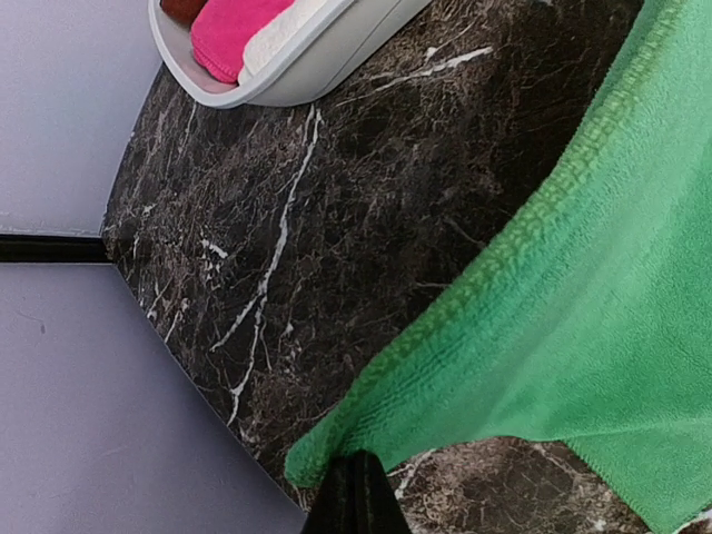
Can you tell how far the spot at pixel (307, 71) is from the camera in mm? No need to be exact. The distance between the lens and the spot at pixel (307, 71) is 211 mm.
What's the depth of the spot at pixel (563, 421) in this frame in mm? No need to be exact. The depth at the spot at pixel (563, 421) is 172 mm.
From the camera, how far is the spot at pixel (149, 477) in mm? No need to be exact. Measured from the camera, the spot at pixel (149, 477) is 273 mm away.
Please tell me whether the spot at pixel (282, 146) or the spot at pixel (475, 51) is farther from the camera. Depth comparison of the spot at pixel (282, 146) and the spot at pixel (475, 51): the farther is the spot at pixel (282, 146).
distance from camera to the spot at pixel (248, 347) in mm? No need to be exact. The distance between the lens and the spot at pixel (248, 347) is 305 mm.
